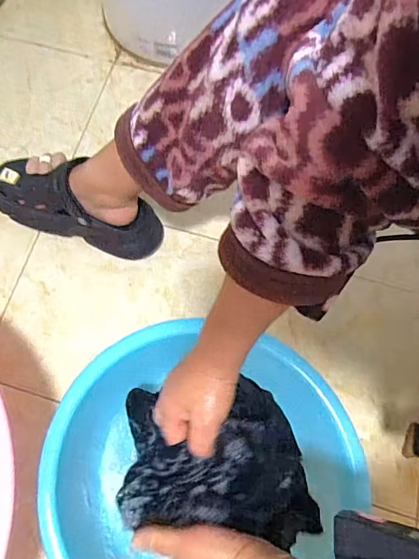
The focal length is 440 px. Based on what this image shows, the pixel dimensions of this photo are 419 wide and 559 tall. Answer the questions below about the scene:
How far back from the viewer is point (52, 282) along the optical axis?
66.7 centimetres

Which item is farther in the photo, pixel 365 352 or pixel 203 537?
pixel 365 352

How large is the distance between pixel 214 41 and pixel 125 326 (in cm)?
40.9

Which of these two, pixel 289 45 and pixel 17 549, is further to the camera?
pixel 17 549

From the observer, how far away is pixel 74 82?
2.735 ft

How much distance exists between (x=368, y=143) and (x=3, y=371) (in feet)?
1.824

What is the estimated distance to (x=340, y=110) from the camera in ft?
0.875

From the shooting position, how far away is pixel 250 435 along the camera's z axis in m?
0.436

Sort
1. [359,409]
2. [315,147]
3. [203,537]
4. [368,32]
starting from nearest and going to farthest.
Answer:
1. [368,32]
2. [315,147]
3. [203,537]
4. [359,409]

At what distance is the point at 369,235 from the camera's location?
1.122 feet

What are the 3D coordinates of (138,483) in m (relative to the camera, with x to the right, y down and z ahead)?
(-0.075, 0.210, 0.448)

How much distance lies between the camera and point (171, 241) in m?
0.712

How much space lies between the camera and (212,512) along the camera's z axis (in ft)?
1.328

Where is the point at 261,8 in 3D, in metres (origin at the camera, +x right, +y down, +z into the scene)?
(0.039, -0.214, 0.352)

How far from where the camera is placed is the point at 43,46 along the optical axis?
858mm

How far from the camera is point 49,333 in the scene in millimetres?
636

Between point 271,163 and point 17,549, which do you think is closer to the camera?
point 271,163

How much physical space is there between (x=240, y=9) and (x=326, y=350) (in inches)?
18.60

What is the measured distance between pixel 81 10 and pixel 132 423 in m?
0.879

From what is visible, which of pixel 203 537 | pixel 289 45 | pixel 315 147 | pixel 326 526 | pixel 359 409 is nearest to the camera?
pixel 315 147

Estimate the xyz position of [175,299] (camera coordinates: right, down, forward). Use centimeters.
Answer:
(-5.6, 3.1, 67.9)

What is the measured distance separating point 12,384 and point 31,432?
74 mm

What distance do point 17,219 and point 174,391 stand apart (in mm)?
414
